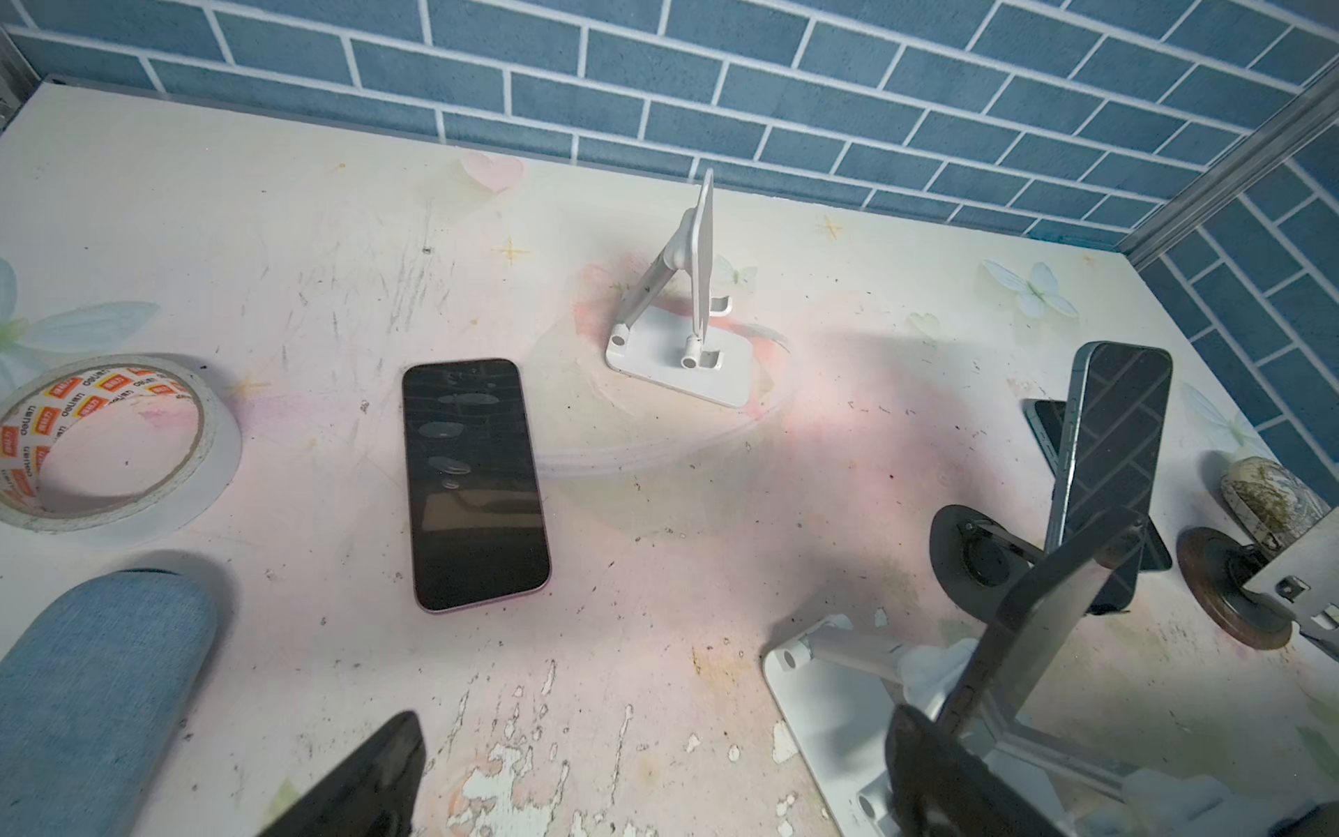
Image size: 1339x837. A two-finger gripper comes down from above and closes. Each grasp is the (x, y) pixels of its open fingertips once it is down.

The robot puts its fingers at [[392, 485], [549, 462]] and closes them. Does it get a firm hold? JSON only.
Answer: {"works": true}

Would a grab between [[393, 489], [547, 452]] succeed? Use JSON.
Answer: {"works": true}

